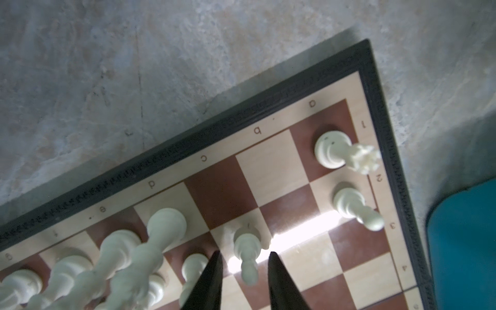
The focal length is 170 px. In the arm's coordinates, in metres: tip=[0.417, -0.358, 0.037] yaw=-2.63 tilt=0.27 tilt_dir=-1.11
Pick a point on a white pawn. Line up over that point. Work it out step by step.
White pawn: at (248, 249)
Spot straight below the gripper: (243, 260)
Gap right in the picture: about 0.003 m
Gap up in the picture: about 0.007 m
Picture right, in the arm's axes = (cos(yaw), sin(yaw)) = (cos(-2.63), sin(-2.63)) = (-0.872, -0.490)
Picture up, in the arm's axes = (-sin(yaw), cos(yaw)) = (0.490, -0.872)
Move = gap right * picture right + gap up * picture up = 0.003 * (-0.872, -0.490) + 0.007 * (0.490, -0.872) = (0.001, -0.008) m
Target = tip + move = (0.417, -0.358) + (0.001, -0.008) = (0.418, -0.366) m
Length of the move = sqrt(0.001^2 + (-0.008)^2) = 0.008 m
Lined up to begin with (within 0.02 m)? 0.008 < 0.02, so yes
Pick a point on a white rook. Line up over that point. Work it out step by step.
White rook: at (331, 150)
Spot straight below the gripper: (243, 260)
Gap right in the picture: about 0.043 m
Gap up in the picture: about 0.056 m
Picture right, in the arm's axes = (cos(yaw), sin(yaw)) = (cos(-2.63), sin(-2.63)) = (-0.872, -0.490)
Picture up, in the arm's axes = (-sin(yaw), cos(yaw)) = (0.490, -0.872)
Move = gap right * picture right + gap up * picture up = 0.043 * (-0.872, -0.490) + 0.056 * (0.490, -0.872) = (-0.010, -0.070) m
Target = tip + move = (0.417, -0.358) + (-0.010, -0.070) = (0.407, -0.428) m
Length of the move = sqrt((-0.010)^2 + (-0.070)^2) = 0.071 m
Lined up to begin with (within 0.02 m)? 0.071 >= 0.02, so no
